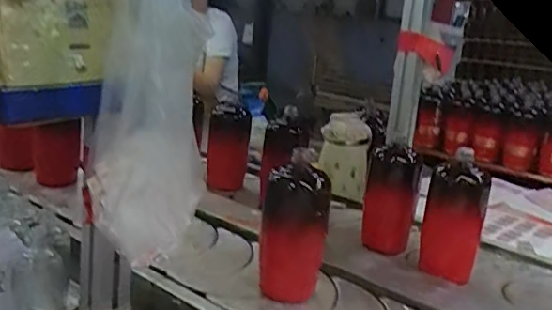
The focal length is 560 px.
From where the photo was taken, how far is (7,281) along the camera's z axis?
0.605 m

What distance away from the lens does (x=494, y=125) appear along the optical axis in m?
1.466

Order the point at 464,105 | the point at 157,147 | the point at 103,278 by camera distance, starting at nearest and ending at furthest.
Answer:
the point at 157,147 < the point at 103,278 < the point at 464,105

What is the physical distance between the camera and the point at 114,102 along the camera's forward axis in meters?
0.485

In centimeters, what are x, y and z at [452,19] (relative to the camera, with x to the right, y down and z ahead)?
(34.1, -26.2, 107.9)

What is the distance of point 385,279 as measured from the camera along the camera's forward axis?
752 millimetres

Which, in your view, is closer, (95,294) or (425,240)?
(95,294)

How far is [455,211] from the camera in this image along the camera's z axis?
78.9cm

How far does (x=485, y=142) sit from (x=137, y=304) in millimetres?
1095

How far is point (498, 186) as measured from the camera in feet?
4.350

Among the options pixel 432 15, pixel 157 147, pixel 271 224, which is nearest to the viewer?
pixel 157 147

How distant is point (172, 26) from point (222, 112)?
0.574 meters

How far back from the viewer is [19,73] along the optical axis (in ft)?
1.575

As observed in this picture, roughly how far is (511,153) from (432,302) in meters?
0.854

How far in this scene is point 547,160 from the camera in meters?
1.388

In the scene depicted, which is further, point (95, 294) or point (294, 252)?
point (294, 252)

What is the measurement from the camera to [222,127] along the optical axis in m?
1.065

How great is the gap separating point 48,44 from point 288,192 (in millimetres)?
316

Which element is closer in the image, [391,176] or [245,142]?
[391,176]

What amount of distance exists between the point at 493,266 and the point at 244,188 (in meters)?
0.496

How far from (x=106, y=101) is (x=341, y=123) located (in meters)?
0.710

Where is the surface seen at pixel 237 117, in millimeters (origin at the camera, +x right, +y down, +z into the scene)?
(-74, -70, 1062)

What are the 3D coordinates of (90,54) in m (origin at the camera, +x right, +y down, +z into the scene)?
(-0.157, -0.084, 0.473)
